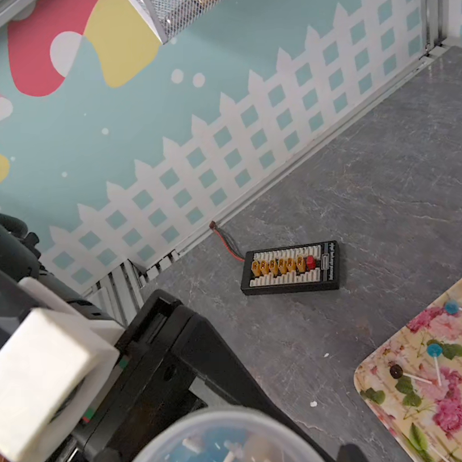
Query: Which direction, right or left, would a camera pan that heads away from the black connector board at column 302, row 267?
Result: left
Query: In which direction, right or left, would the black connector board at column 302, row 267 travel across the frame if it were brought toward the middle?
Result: left
